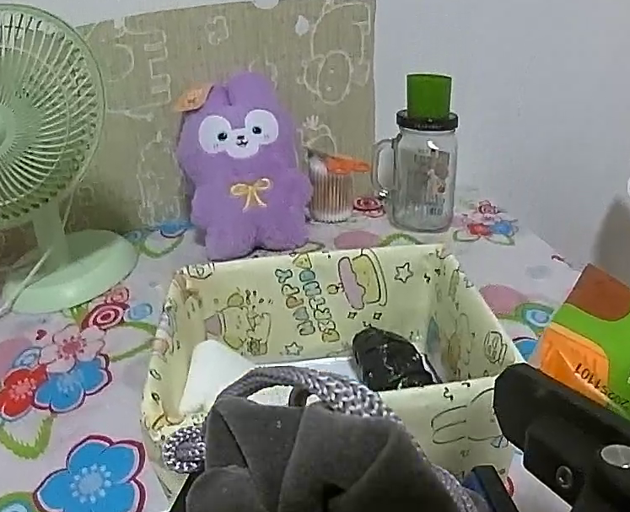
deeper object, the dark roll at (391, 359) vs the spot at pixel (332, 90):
spot at pixel (332, 90)
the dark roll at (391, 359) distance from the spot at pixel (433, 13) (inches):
19.9
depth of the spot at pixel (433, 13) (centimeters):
63.1
